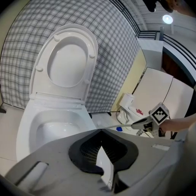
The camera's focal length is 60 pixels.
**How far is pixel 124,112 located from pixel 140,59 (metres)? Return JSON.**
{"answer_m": 1.332}

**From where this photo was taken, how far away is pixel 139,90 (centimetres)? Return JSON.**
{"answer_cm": 164.0}

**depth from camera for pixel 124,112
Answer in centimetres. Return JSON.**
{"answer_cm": 126.7}

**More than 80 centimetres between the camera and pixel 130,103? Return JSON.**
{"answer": true}

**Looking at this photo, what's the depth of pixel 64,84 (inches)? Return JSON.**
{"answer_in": 13.9}

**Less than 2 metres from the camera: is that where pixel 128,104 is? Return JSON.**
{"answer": true}

